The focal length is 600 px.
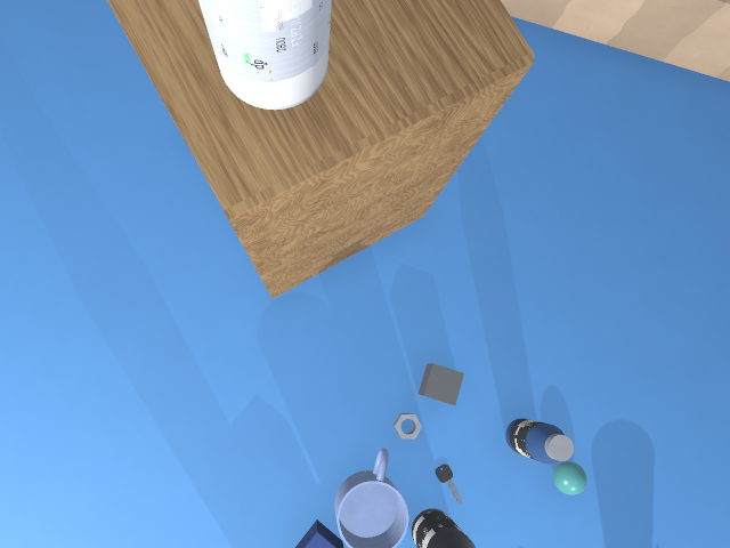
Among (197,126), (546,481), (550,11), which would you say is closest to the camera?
(197,126)

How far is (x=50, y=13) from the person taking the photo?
87.0 cm

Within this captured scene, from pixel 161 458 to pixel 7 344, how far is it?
254 millimetres

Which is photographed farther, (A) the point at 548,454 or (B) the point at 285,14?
(A) the point at 548,454

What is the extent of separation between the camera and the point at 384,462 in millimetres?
746

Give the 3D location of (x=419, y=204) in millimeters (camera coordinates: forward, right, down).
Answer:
(755, 68, -87)

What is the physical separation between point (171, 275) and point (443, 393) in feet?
1.32

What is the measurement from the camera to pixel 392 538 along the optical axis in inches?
29.40

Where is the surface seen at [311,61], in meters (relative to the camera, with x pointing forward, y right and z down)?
(0.369, -0.033, -0.131)

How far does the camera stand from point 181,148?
0.85 m

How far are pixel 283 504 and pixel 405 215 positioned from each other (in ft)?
1.35

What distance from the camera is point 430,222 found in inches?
34.24

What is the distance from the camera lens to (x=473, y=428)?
0.83m

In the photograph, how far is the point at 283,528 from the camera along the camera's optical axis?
0.79 meters

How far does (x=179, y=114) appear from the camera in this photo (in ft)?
1.33

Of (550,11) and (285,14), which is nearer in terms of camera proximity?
(285,14)

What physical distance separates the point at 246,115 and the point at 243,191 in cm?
5.3
